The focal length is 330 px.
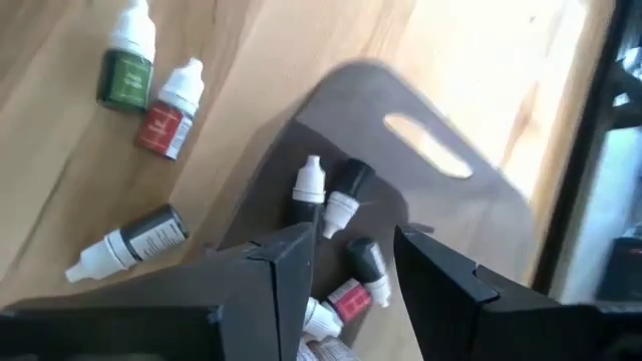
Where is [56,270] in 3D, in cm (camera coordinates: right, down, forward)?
(-11.7, 3.9, 13.9)

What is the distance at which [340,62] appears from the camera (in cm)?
19.8

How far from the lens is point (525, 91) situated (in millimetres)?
286

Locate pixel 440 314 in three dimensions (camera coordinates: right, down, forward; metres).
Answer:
(0.026, 0.030, 0.073)

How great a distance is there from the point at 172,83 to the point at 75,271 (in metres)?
0.09

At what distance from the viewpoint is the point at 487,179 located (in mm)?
268

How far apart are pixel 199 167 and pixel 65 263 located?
6.9cm

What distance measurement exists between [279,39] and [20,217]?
0.14m

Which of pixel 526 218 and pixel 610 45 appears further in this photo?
pixel 610 45

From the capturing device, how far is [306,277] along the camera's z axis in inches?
3.54

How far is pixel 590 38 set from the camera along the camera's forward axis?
1.085 ft

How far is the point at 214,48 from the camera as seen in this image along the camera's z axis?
163 millimetres

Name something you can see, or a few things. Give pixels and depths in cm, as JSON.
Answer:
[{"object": "smooth grey bin", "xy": [441, 205], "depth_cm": 24.5}]

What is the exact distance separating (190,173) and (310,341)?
0.11 m

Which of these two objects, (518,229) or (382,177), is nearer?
(382,177)

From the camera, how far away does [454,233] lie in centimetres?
25.3

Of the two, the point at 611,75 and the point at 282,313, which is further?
the point at 611,75

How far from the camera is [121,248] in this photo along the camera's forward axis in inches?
5.34
